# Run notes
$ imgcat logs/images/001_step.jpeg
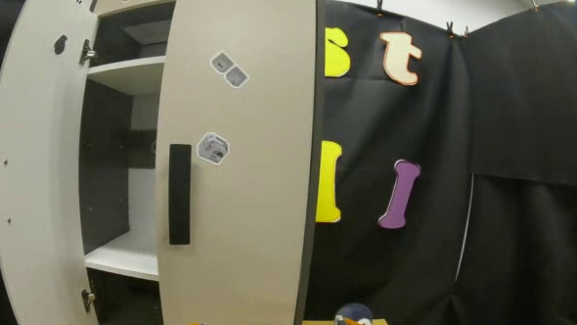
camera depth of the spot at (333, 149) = 103.8 cm
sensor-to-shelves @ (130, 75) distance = 55.6 cm
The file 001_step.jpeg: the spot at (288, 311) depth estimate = 47.3 cm
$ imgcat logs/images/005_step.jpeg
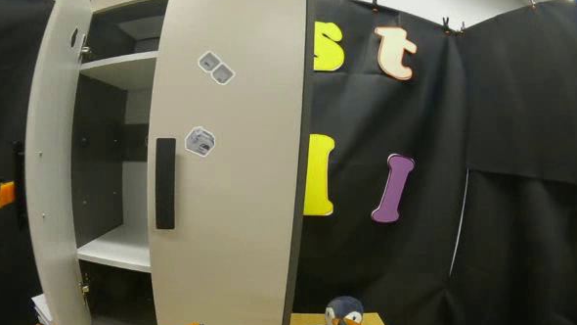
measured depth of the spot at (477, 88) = 102.2 cm
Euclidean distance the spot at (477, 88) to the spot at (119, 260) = 142.5 cm
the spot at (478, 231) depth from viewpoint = 98.3 cm
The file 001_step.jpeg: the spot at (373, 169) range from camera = 105.4 cm
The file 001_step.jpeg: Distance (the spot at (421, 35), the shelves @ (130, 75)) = 115.2 cm
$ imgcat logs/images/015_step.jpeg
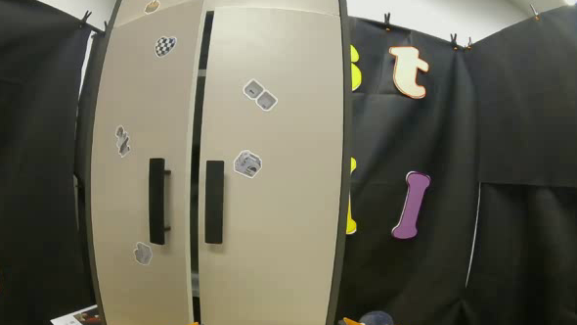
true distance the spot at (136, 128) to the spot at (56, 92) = 64.9 cm
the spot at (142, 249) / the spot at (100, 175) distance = 19.7 cm
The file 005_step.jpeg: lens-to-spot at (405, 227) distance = 109.1 cm
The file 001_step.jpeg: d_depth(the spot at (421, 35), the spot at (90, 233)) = 50.6 cm
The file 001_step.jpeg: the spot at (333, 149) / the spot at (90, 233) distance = 81.7 cm
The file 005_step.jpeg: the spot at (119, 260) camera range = 50.1 cm
